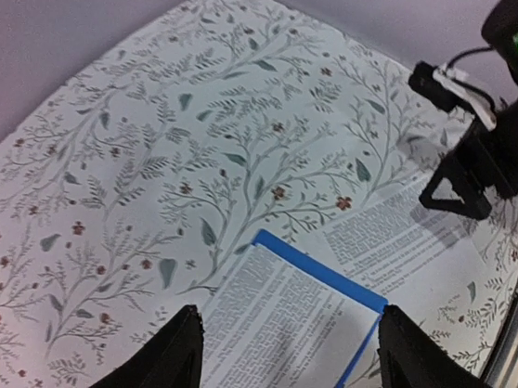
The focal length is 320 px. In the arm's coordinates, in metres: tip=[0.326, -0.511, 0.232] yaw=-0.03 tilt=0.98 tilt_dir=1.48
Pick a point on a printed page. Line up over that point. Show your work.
Printed page: at (280, 329)
Where the gripper would land: (269, 329)
Offset right in the image ~ 0.011 m
Offset up in the image ~ 0.000 m
Image right, in the arm's axes = (cos(yaw), sin(yaw)) = (cos(-0.03), sin(-0.03)) = (1.000, -0.030)
Image up, in the arm's axes = (-sin(yaw), cos(yaw)) = (0.030, 1.000)
Move = offset right * image right + offset up * image up = 0.011 * (1.000, -0.030) + 0.000 * (0.030, 1.000) = (0.011, 0.000) m
New position = tip + move = (0.326, -0.511) + (0.011, 0.000) = (0.337, -0.511) m
Distance to move = sqrt(0.011**2 + 0.000**2) = 0.011 m
Lined up before the move (within 0.02 m)? 0.011 < 0.02, so yes
